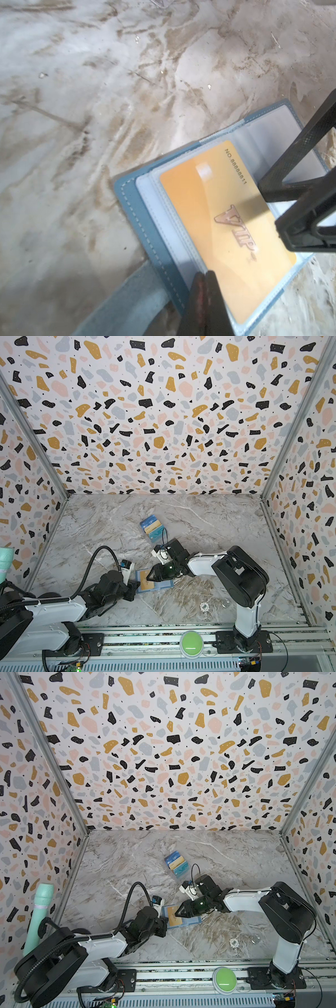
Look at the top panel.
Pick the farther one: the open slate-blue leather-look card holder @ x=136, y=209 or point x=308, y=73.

Point x=308, y=73.

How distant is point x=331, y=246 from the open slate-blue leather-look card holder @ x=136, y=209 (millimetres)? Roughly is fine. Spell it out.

Ninety-two millimetres.

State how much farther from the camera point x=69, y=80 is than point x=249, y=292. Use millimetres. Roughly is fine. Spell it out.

Twenty-nine millimetres.

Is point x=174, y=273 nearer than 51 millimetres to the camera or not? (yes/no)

No.

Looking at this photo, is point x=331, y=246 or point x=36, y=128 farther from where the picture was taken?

Point x=36, y=128.

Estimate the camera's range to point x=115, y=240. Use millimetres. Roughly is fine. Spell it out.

One hundred one millimetres.

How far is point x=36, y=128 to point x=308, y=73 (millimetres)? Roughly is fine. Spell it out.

Two hundred thirty-seven millimetres.

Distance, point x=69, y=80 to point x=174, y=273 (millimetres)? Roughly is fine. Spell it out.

One hundred sixteen millimetres.

